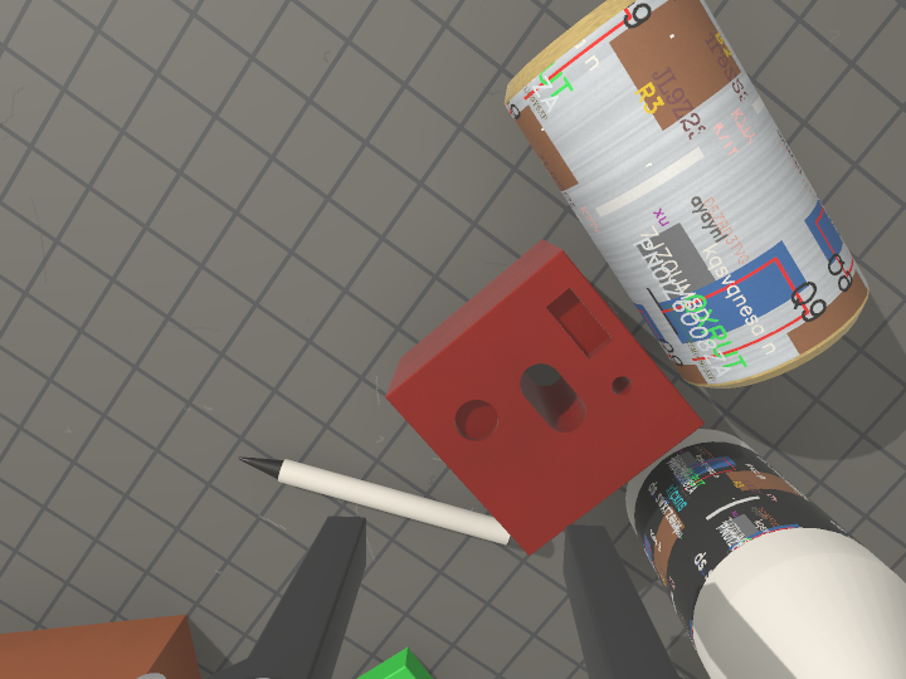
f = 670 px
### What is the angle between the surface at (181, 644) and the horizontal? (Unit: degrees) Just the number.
90

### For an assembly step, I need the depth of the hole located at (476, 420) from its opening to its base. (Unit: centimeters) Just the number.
0.4

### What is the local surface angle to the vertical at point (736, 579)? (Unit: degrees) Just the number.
0

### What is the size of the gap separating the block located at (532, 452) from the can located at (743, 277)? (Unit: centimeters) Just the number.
0.5

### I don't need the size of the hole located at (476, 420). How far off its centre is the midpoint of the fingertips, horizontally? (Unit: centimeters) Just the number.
0.6

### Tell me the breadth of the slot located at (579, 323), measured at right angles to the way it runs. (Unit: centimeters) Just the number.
1.0

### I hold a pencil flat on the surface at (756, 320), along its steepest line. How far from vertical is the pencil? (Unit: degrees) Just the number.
73

